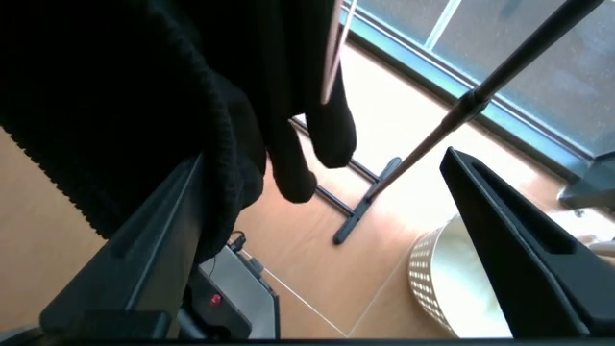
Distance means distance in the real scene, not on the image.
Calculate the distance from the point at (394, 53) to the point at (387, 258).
0.781 metres or so.

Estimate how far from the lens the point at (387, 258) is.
Maybe 1.089 metres.

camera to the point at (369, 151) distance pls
Close to 1.152 metres.

